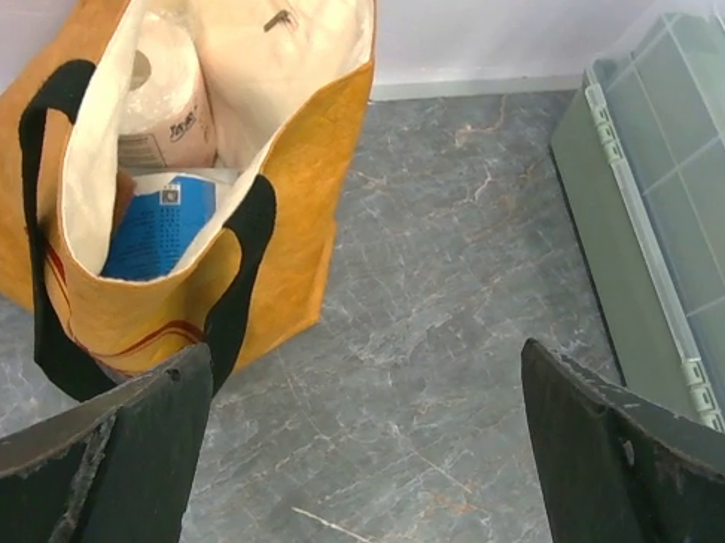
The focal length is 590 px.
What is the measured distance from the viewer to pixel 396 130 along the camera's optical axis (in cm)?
60.6

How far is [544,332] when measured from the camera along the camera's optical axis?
54.3 centimetres

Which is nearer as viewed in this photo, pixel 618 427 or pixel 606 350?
pixel 618 427

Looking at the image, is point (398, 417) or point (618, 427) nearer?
point (618, 427)

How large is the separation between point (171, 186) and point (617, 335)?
1.355 feet

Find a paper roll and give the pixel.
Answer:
[164, 110]

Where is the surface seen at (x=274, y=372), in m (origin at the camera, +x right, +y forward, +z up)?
(-0.070, 0.469, -0.081)

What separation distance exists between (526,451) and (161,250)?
0.334m

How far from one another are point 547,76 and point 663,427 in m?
0.682

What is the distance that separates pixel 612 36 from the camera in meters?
0.680

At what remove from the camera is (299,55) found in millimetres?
397

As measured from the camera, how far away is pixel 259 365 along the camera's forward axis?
46.9 cm

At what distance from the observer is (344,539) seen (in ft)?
1.399

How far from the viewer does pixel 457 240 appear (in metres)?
0.563

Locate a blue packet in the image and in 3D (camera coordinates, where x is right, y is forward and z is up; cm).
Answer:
[164, 229], at (-12.9, 38.2, 2.7)

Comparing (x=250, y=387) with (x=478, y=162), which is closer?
(x=250, y=387)

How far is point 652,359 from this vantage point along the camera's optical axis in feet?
1.609

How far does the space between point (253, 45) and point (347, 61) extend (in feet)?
0.359

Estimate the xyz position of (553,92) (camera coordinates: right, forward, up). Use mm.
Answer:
(225, 685, 210)
